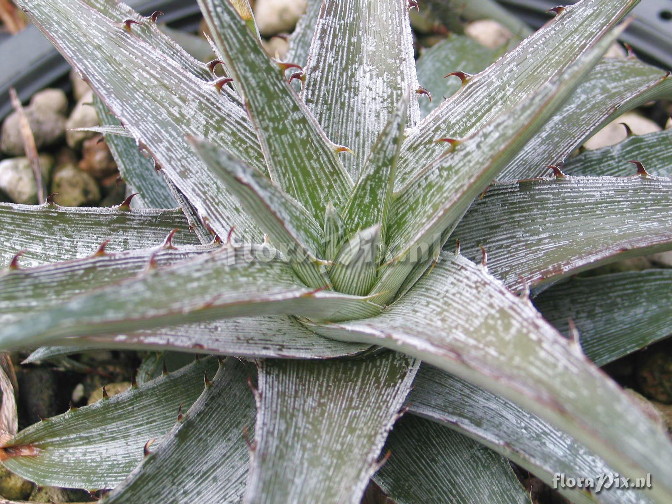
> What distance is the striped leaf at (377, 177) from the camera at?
Its depth is about 174 millimetres.
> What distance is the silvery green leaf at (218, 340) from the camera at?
Its depth is about 170 millimetres.
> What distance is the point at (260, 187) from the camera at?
Its depth is about 157 millimetres.
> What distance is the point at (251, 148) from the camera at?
Its depth is about 197 millimetres.
